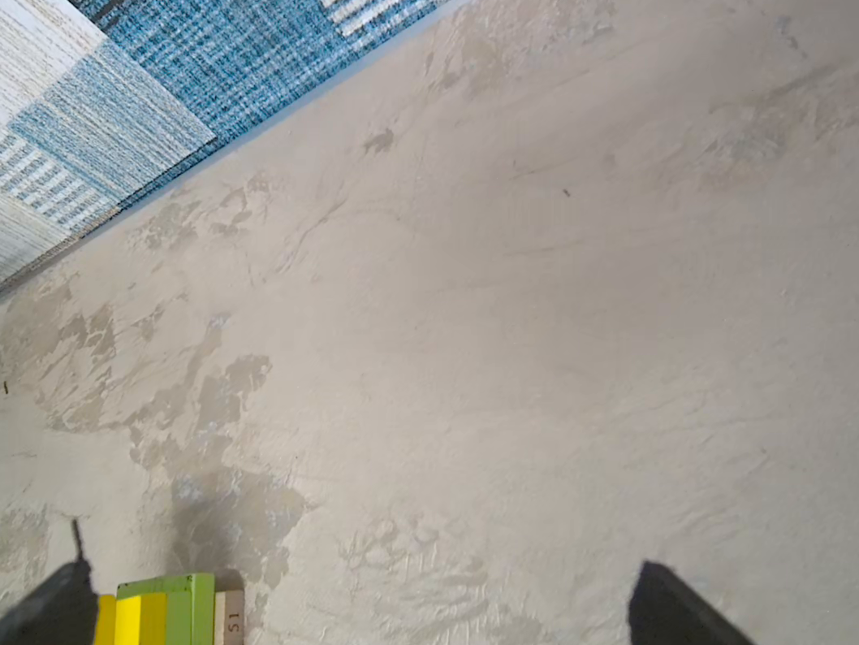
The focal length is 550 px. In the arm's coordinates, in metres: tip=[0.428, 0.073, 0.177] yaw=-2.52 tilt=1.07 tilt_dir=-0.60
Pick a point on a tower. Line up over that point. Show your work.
Tower: pixel (166, 644)
Going straight down, the gripper lands at: (575, 606)
Gap right in the picture ≈ -0.176 m
Gap up in the picture ≈ -0.013 m
Picture right, in the arm's axes = (cos(yaw), sin(yaw)) = (cos(-2.52), sin(-2.52)) = (-0.813, -0.582)
Picture up, in the arm's axes = (-sin(yaw), cos(yaw)) = (0.582, -0.813)
Move = gap right × picture right + gap up × picture up = -0.176 × (-0.813, -0.582) + (-0.013) × (0.582, -0.813) = (0.136, 0.113) m
Goal = tip + move = (0.428, 0.073) + (0.136, 0.113) = (0.564, 0.186) m
Length of the move = √(0.136² + 0.113²) = 0.177 m
Lined up already (within 0.02 m)? 0.177 ≥ 0.02, so no
